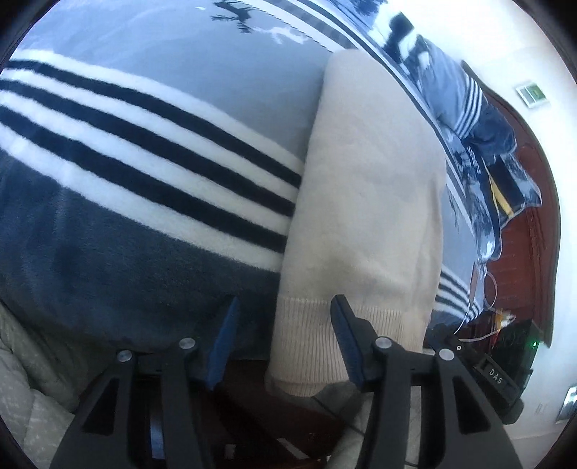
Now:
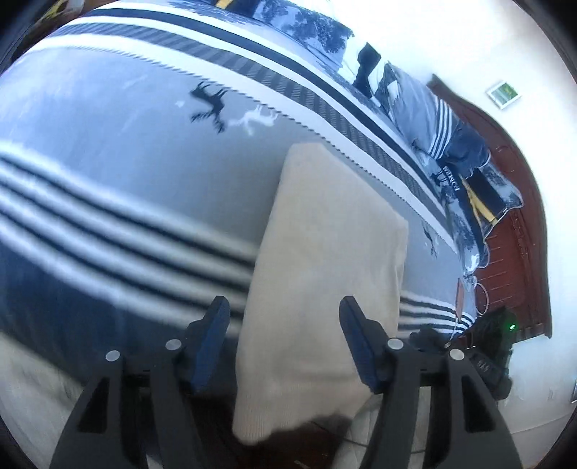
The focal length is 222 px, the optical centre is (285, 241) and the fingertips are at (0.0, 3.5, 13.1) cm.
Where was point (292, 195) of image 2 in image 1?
[339, 100]
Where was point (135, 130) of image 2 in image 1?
[150, 20]
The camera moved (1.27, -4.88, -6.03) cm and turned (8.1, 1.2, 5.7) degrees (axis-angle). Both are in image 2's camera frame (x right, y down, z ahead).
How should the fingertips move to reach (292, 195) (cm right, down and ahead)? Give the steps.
In image 1: (339, 100)
Lens distortion: too large to triangulate
Estimated depth ≈ 21.6 cm
Right of the camera = (x − centre x) × depth ÷ focal length = (292 − 285) × 21.6 ÷ 222 = 0.7 cm
Down from the camera = (y − centre y) × depth ÷ focal length = (195 − 241) × 21.6 ÷ 222 = -4.5 cm
From the fingertips = (right, down, depth) − fingertips = (0.7, -4.5, 21.6) − (0.0, 3.5, 13.1) = (0.7, -8.0, 8.5) cm
If I closed now, would that point be between the fingertips? no
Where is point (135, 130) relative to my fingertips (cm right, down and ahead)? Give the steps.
In image 1: (150, 20)
Lens distortion: too large to triangulate
Estimated depth ≈ 16.1 cm
Right of the camera ≈ -14.8 cm
Down from the camera ≈ -11.0 cm
From the fingertips = (right, down, depth) − fingertips = (-14.8, -11.0, 16.1) − (0.0, 3.5, 13.1) = (-14.8, -14.5, 3.0) cm
If I closed now, would that point be between the fingertips? no
